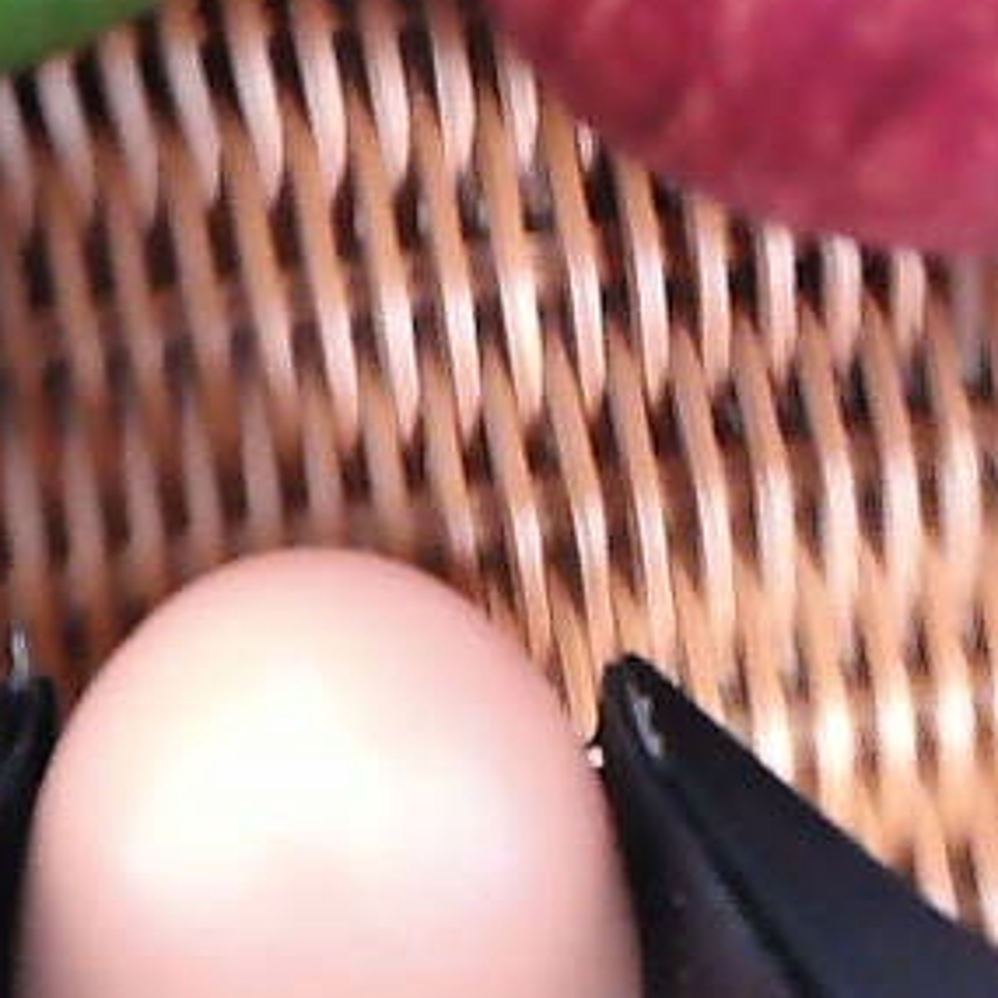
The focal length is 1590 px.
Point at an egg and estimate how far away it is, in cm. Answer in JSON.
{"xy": [330, 936], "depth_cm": 9.1}
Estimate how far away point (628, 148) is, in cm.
9.6
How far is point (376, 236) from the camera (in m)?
0.133
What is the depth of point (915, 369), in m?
0.134
